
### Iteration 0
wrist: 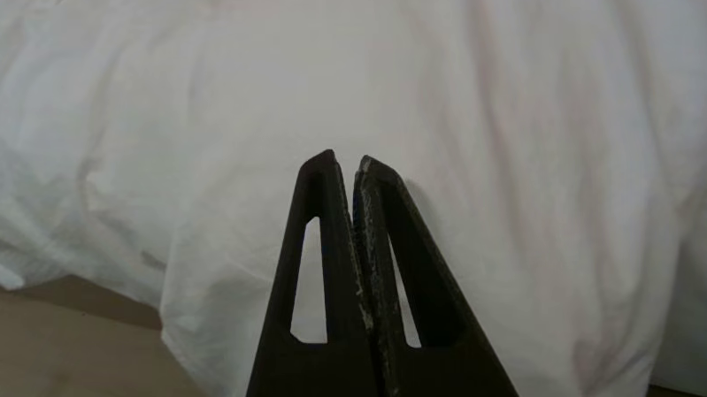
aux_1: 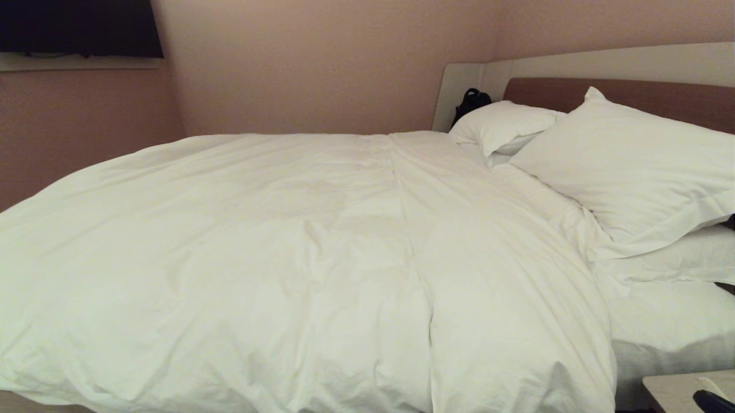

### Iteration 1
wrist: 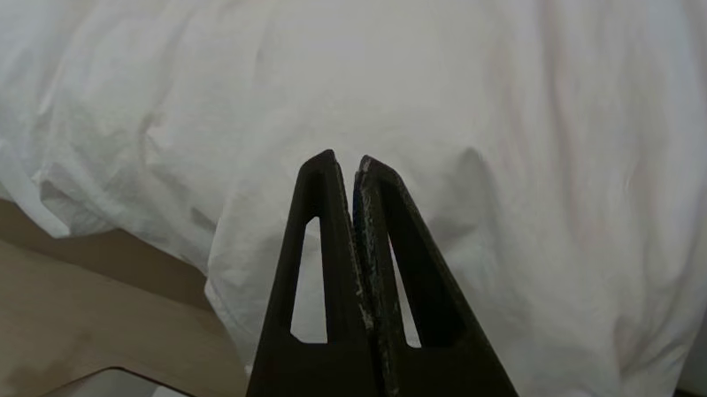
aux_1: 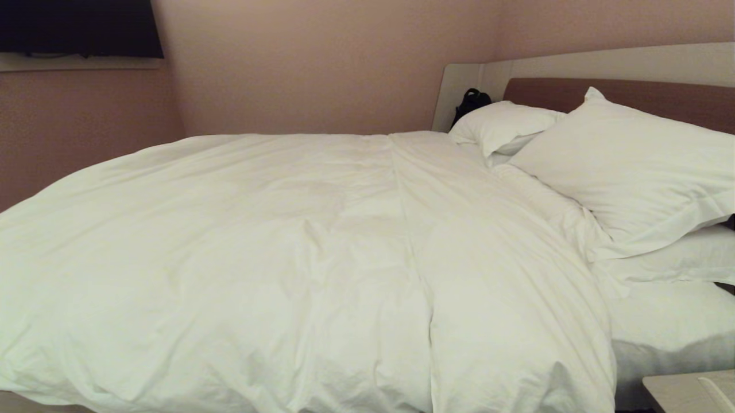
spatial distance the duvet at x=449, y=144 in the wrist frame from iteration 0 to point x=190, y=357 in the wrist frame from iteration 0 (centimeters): 27
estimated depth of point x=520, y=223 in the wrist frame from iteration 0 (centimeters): 32
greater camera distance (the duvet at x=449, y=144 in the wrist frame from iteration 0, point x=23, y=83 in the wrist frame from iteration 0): point x=23, y=83 in the wrist frame from iteration 0
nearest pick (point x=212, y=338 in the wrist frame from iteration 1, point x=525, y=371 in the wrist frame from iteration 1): point x=525, y=371 in the wrist frame from iteration 1
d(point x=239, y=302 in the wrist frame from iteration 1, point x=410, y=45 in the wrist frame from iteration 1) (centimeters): 24
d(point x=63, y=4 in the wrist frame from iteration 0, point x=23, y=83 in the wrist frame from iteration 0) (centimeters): 10
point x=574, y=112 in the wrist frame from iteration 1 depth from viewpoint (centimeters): 35
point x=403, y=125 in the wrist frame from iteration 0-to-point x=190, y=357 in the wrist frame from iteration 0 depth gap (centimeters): 12
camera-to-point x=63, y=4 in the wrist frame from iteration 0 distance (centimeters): 54
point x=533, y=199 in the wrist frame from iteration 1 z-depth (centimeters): 33
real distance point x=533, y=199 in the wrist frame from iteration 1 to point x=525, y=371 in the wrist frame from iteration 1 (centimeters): 11
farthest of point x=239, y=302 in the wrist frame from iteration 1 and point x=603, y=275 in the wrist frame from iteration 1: point x=239, y=302 in the wrist frame from iteration 1
